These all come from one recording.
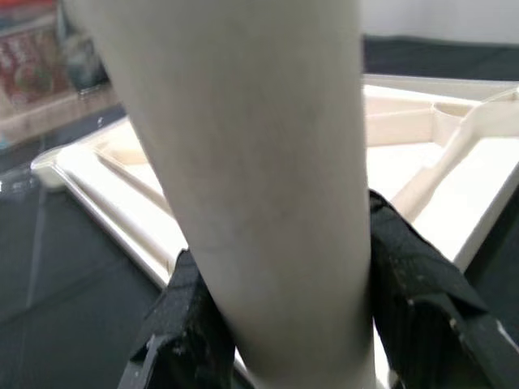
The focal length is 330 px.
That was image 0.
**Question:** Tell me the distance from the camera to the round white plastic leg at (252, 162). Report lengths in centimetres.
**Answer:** 5.0

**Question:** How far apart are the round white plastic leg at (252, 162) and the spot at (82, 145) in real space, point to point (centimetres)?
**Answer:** 38.4

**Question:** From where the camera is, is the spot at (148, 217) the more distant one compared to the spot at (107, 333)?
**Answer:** yes

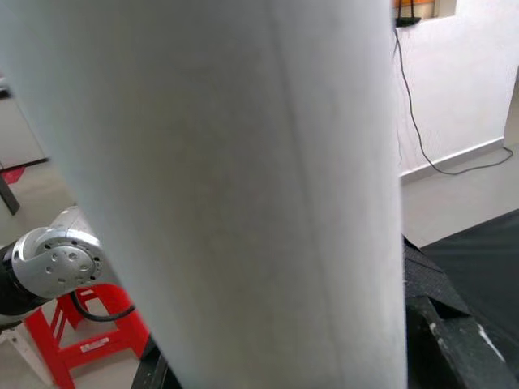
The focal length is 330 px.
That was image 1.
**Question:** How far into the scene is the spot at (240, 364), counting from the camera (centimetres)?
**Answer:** 6.2

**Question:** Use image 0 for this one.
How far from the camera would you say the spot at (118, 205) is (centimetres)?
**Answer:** 26.9

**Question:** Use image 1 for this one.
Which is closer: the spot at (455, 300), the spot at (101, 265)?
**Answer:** spot at (455, 300)

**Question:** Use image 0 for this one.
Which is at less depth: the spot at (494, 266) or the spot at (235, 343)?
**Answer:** spot at (235, 343)

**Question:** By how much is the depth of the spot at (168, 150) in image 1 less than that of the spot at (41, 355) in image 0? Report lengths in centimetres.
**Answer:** 14.6

